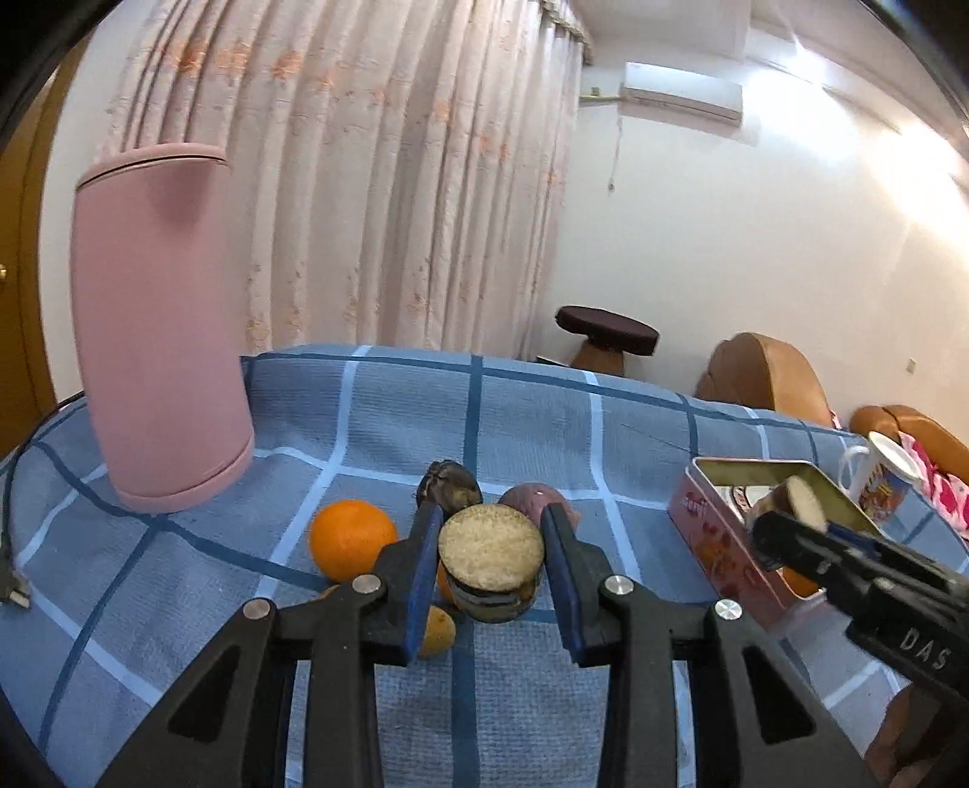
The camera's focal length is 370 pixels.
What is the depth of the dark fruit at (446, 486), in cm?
22.8
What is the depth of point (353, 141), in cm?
81.2
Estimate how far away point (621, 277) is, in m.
2.291
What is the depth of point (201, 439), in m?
0.189
